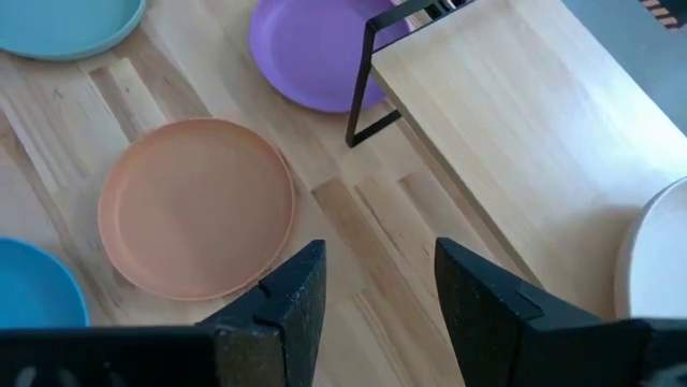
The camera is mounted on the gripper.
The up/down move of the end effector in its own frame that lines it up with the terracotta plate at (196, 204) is 8 centimetres down.
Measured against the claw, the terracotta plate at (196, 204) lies left.
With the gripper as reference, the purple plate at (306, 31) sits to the left.
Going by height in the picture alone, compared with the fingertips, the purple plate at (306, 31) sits higher.
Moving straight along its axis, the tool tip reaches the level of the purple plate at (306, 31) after 39 centimetres.
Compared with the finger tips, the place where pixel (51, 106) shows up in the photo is higher.
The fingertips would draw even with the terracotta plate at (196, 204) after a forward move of 24 centimetres.
